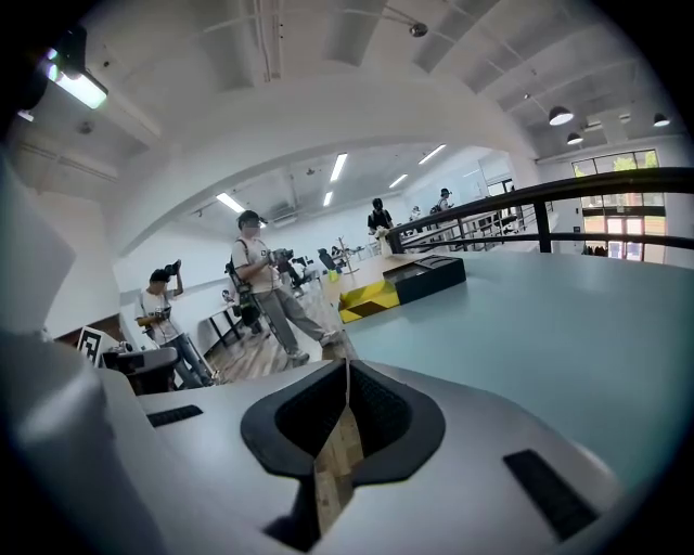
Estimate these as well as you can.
### What is the direct line distance between the surface at (296, 159) and the surface at (355, 281) (meters)?
approx. 1.58 meters

### Which one is deeper in the image, the surface at (355, 281) or the surface at (313, 162)?
the surface at (313, 162)

### please estimate depth for the surface at (296, 159)
Give it in meters.
approx. 1.56 meters

### Does the surface at (448, 140) fall at a range of less than 1 meter from the camera? Write 1 for yes and 0 for no.
0

### Ranking the surface at (241, 347) and the surface at (277, 151) by distance from the camera, which comes out farther?
the surface at (241, 347)

